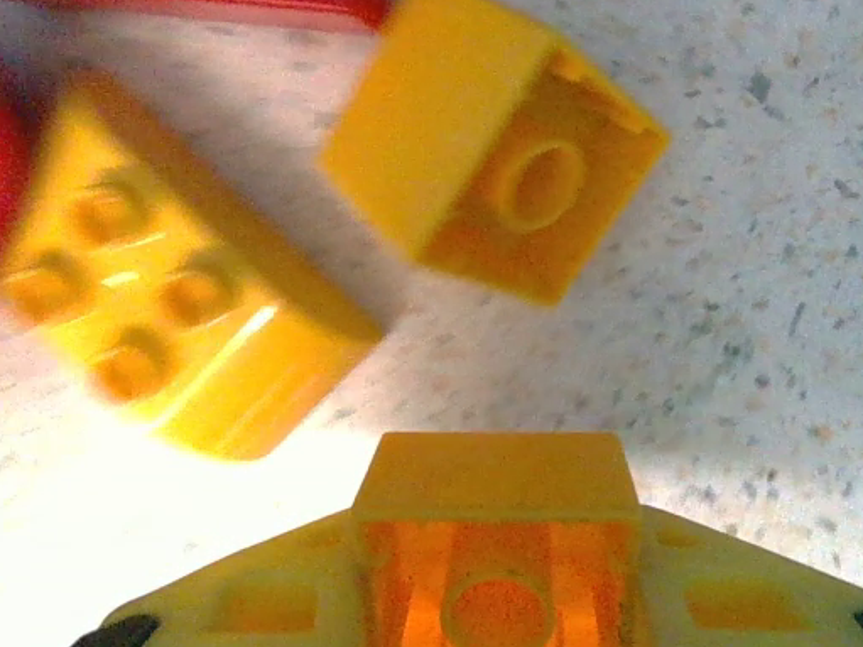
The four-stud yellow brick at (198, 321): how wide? Best guess: 3.4cm.
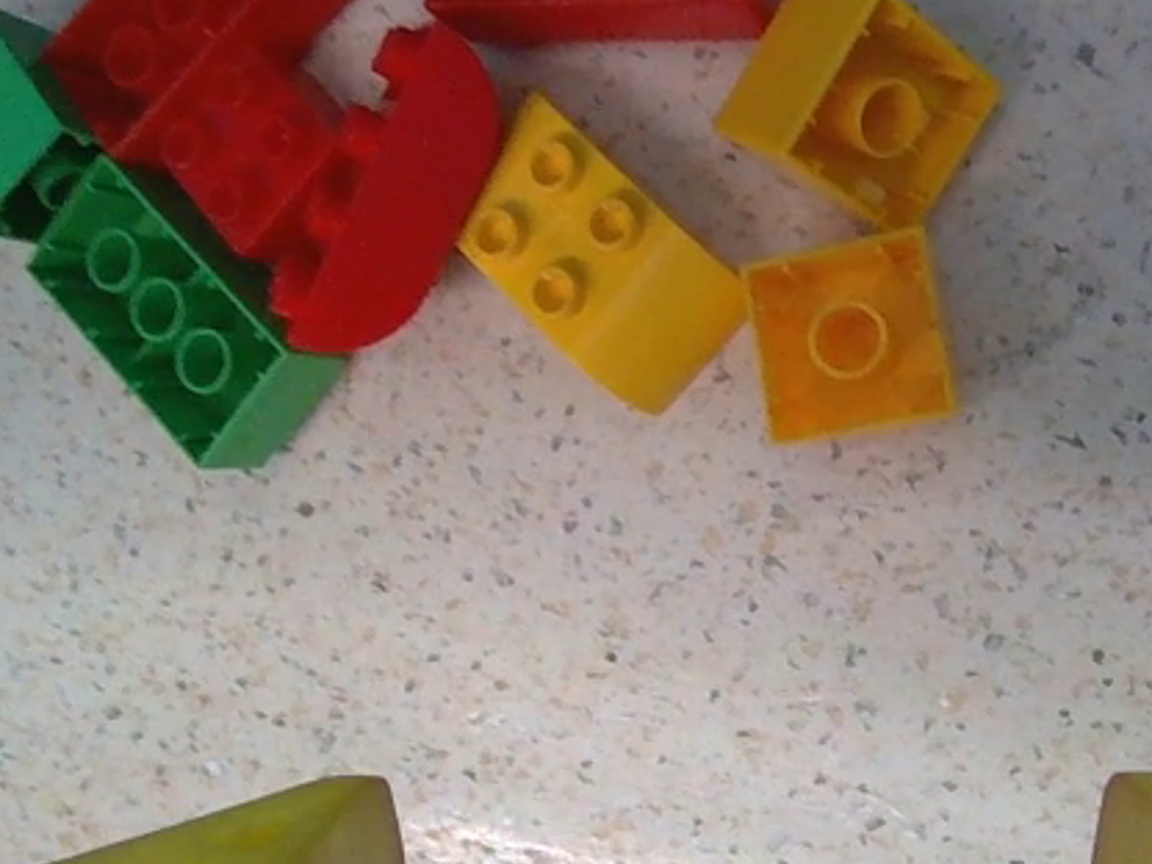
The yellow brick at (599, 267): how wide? Best guess: 3.1cm.
